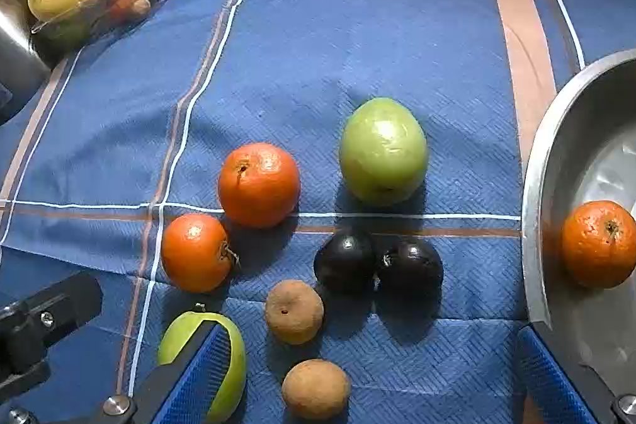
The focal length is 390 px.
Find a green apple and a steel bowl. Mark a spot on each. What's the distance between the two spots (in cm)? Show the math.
Green apple: at (384, 151), depth ~ 15.1 cm
Steel bowl: at (536, 176), depth ~ 13.9 cm
Difference across the image ~ 5.9 cm
Depth difference = 15.1 - 13.9 = 1.2 cm
Distance = sqrt(difference across the image**2 + depth difference**2) = sqrt(5.9**2 + 1.2**2) = 6.0 cm
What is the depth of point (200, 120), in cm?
21.5
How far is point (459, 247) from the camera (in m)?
0.17
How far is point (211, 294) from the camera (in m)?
0.17
